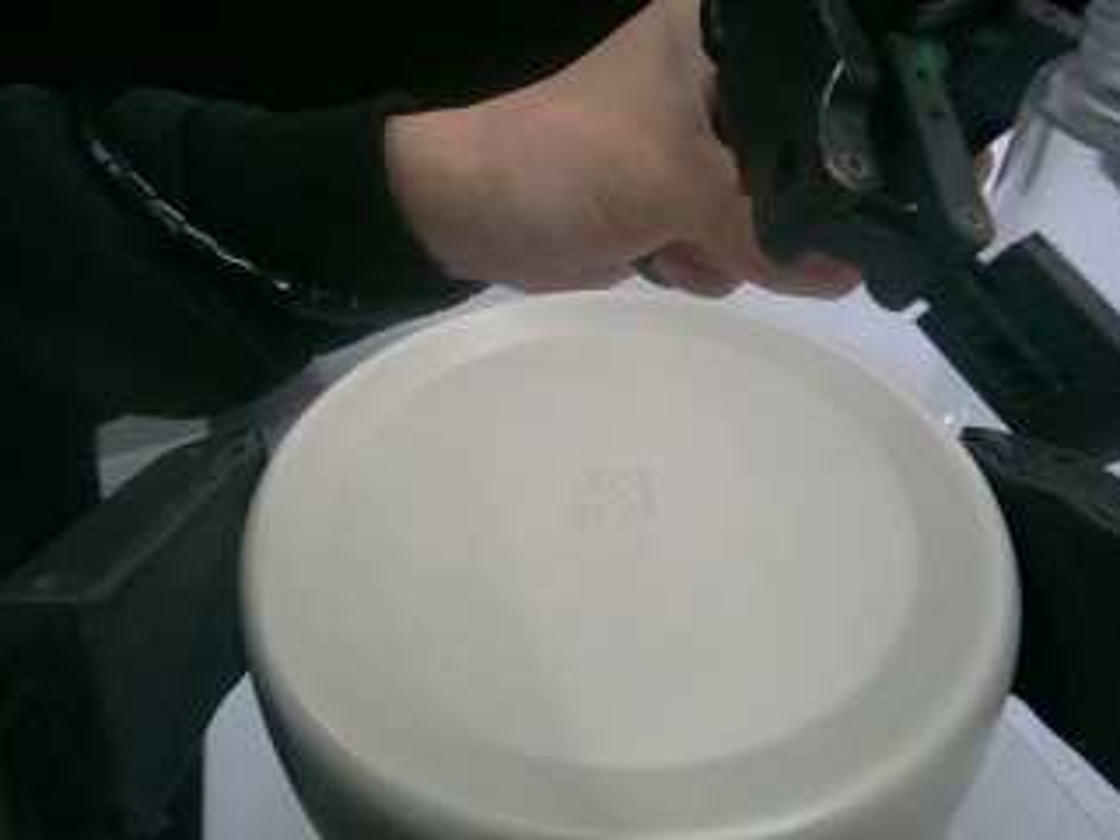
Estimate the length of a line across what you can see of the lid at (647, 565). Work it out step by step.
Actual size ≈ 7.4 cm
Opposite edges: (243, 565), (1013, 565)
Size in pixels = 1013 - 243 = 770 px
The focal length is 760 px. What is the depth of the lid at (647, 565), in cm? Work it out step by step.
Depth = focal length · actual size / size in pixels = 760 · 7.4 / 770 = 7.3 cm
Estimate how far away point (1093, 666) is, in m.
0.073
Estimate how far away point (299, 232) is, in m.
0.223
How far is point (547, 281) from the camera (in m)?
0.226
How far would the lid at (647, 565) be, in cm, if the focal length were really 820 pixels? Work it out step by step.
Depth = focal length · actual size / size in pixels = 820 · 7.4 / 770 = 7.9 cm
